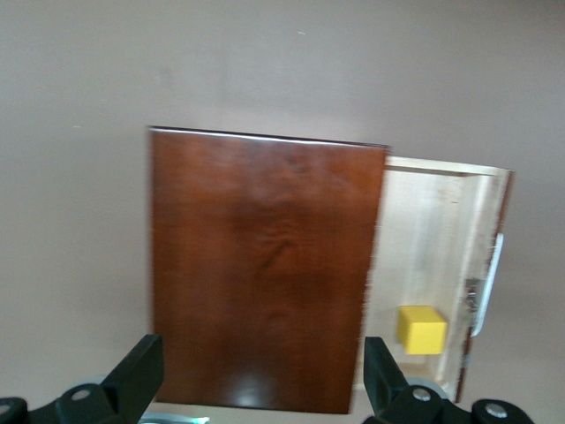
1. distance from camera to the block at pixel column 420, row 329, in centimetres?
Looks like 46.4 centimetres.
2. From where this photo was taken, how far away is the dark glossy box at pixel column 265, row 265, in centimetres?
39.2 centimetres from the camera.
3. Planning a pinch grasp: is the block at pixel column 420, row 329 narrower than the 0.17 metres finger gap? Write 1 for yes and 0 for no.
1
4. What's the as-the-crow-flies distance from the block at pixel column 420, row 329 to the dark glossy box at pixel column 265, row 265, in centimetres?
Straight line: 24.0 centimetres.
